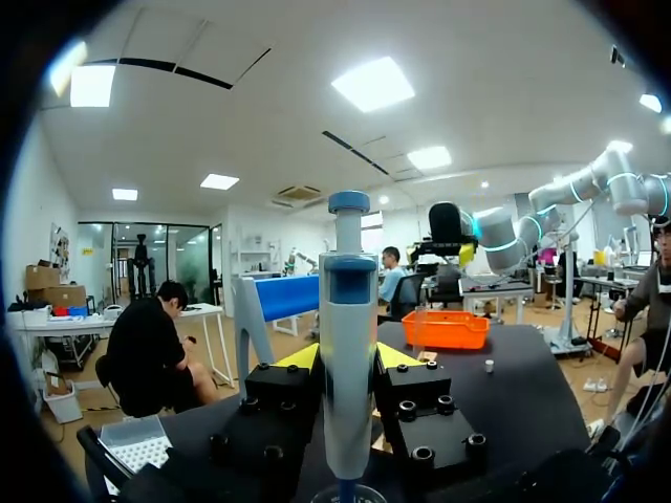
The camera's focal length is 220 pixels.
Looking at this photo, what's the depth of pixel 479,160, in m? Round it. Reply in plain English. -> The distance from the camera to pixel 479,160 is 3.0 meters.
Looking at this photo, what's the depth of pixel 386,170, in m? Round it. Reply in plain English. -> The distance from the camera to pixel 386,170 is 3.6 meters.
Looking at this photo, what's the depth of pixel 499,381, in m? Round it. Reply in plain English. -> The distance from the camera to pixel 499,381 is 0.4 meters.
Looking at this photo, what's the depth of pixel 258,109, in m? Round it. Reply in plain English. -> The distance from the camera to pixel 258,109 is 1.7 meters.
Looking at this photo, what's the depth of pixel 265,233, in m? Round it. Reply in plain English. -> The distance from the camera to pixel 265,233 is 5.1 meters.
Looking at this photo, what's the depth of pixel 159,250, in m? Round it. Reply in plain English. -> The distance from the camera to pixel 159,250 is 4.0 meters.
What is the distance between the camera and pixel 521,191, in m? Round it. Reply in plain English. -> From where the picture was taken, pixel 521,191 is about 3.9 meters away.
